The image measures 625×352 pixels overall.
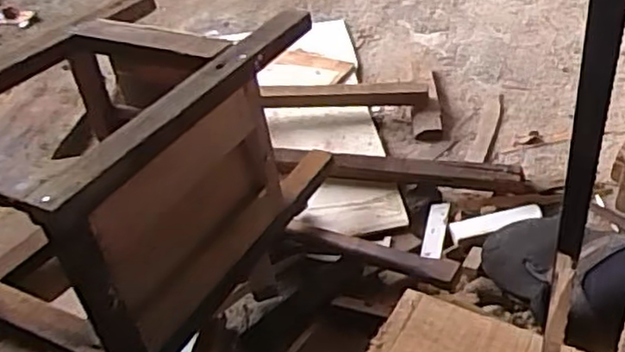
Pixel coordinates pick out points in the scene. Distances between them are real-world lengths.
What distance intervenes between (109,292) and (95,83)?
291mm

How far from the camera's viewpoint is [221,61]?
0.642 metres

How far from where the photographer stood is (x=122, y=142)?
1.818 feet

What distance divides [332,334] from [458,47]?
594mm

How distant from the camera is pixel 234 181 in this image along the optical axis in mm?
678

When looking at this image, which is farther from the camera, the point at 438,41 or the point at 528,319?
the point at 438,41

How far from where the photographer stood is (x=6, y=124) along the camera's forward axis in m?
1.094

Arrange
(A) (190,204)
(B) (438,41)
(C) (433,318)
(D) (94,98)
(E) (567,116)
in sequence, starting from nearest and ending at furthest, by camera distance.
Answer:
(C) (433,318) < (A) (190,204) < (D) (94,98) < (E) (567,116) < (B) (438,41)

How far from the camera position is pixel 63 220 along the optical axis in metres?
0.517

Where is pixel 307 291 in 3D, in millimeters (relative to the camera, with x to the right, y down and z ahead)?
(-1, 121, 742)

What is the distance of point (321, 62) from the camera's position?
43.69 inches

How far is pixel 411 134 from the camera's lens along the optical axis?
96.2 centimetres

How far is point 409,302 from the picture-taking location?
44.2 cm

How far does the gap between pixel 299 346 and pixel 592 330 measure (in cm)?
29.3

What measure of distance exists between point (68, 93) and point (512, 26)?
0.753 meters

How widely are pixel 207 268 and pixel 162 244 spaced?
75 mm

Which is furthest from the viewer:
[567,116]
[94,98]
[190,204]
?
[567,116]

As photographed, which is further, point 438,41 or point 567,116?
point 438,41

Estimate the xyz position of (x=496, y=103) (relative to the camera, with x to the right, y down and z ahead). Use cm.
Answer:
(27.7, -10.9, 96.5)

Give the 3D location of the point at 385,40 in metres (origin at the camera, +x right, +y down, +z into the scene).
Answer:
(0.133, -0.241, 1.165)

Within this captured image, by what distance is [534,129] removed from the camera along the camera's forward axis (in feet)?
3.002

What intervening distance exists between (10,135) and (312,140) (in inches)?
17.77

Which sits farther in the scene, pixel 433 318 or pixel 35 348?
pixel 35 348
